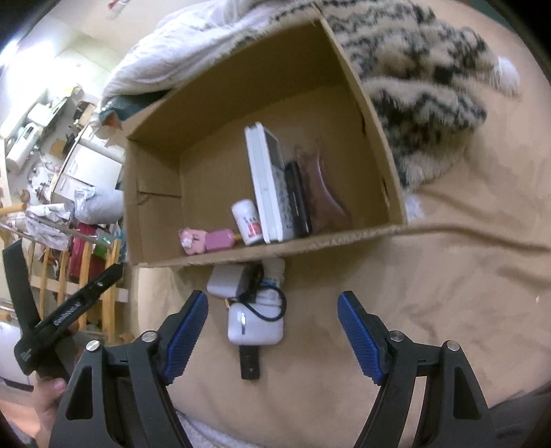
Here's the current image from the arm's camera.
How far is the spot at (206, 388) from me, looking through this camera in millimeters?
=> 225 millimeters, roughly.
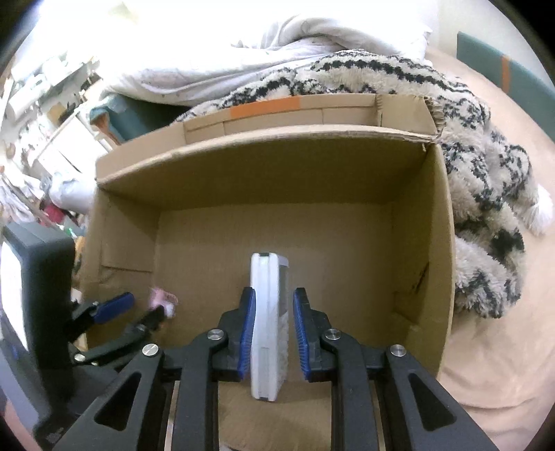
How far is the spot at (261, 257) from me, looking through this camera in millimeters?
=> 158 millimeters, roughly.
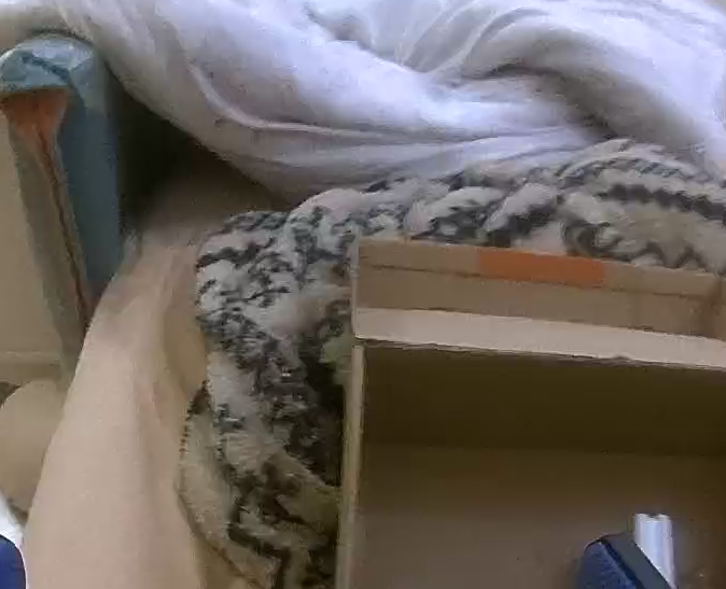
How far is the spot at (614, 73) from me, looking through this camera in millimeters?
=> 718 millimeters, roughly.
